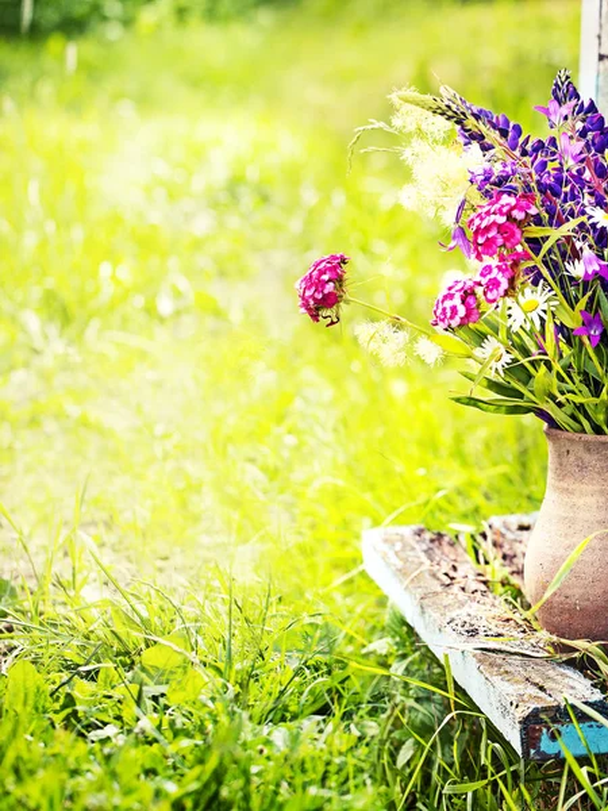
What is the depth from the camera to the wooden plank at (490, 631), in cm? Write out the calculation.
Opposite edges: (366, 529), (556, 753)
True size parallel to the image plane ≈ 25.0 cm
Size in the image = √((556 - 366)² + (753 - 529)²) = 294 px
Focal length ≈ 2980 px
Depth = focal length · true size / size in the image = 2980 · 25.0 / 294 = 253.4 cm
